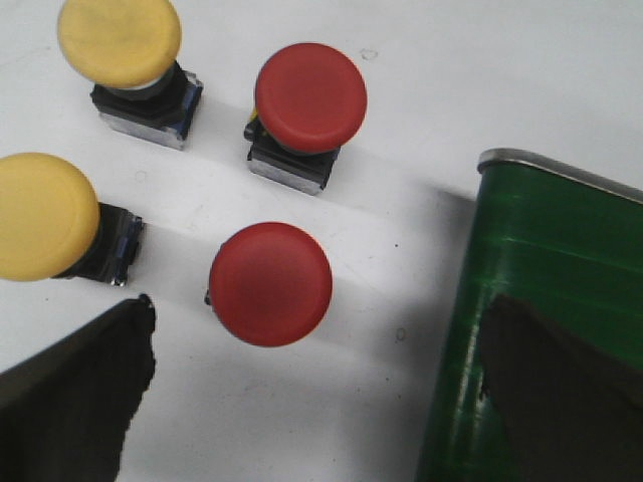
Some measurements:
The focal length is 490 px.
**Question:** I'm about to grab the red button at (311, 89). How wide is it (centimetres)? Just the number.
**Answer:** 3.8

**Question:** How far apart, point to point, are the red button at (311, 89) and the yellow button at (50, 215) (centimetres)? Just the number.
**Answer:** 9.0

